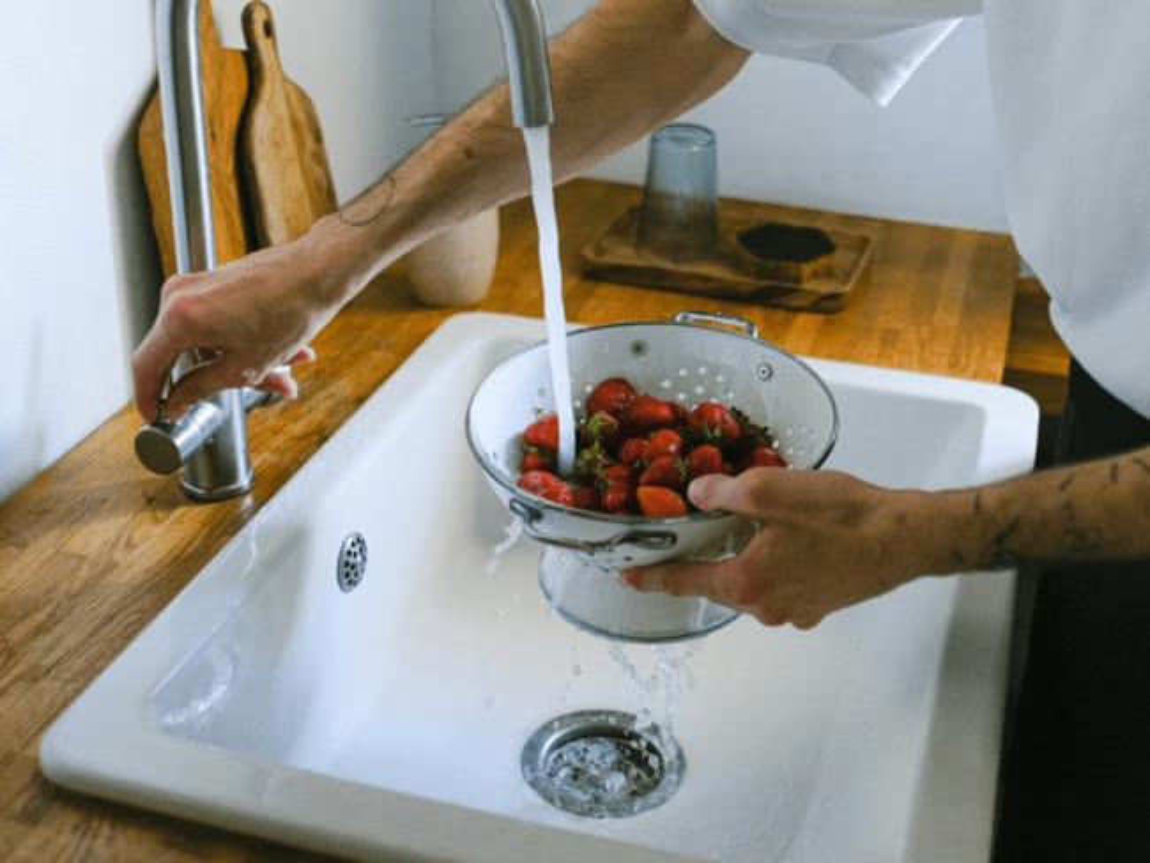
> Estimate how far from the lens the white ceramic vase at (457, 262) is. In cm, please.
Around 191 cm
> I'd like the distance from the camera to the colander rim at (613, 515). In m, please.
Around 1.36 m
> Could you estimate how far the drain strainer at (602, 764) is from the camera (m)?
Around 1.58 m
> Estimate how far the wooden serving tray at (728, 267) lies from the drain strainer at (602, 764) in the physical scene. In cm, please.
Around 61 cm
